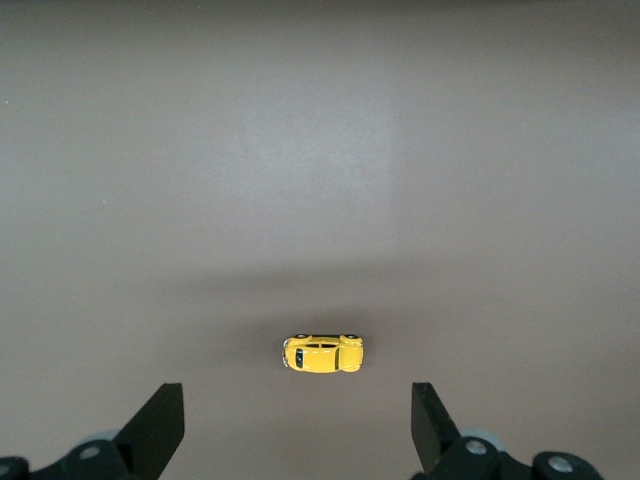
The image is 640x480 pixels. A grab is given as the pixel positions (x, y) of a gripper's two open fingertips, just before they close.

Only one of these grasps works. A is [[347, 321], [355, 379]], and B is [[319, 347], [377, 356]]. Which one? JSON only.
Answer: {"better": "A", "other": "finger_hits_object"}

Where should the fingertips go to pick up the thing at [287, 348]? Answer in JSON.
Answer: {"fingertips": [[310, 377], [339, 321]]}

